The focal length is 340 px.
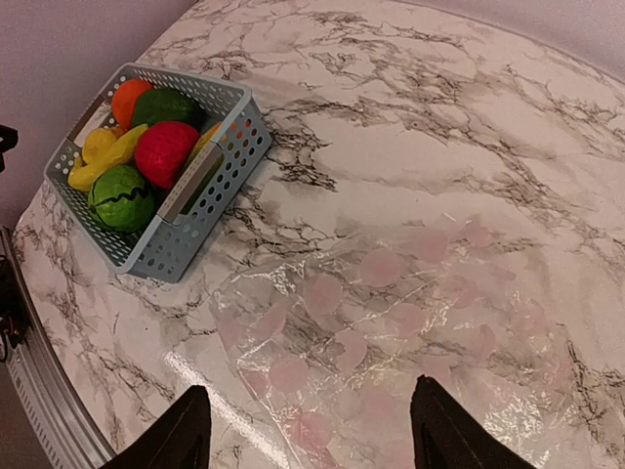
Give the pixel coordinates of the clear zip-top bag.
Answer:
(391,322)

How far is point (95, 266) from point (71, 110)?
0.421 meters

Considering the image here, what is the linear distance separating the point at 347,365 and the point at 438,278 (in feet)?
0.342

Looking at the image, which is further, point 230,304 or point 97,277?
point 97,277

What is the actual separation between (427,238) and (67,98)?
727 millimetres

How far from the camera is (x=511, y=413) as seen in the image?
204mm

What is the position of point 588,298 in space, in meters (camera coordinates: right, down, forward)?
(0.243, 0.057, 0.213)

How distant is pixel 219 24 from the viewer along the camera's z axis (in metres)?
0.520

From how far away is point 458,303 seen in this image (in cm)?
25.1

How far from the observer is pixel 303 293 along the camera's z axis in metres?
0.294

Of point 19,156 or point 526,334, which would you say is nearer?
point 526,334

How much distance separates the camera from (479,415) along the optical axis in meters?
0.212

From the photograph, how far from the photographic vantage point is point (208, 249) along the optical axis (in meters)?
0.341

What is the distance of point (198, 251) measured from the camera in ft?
1.128

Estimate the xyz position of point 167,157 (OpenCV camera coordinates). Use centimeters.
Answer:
(-14.2, -7.7, 32.4)

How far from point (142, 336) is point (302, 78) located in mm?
360

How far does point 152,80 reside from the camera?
410 millimetres

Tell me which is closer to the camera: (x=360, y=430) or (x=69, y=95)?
(x=360, y=430)
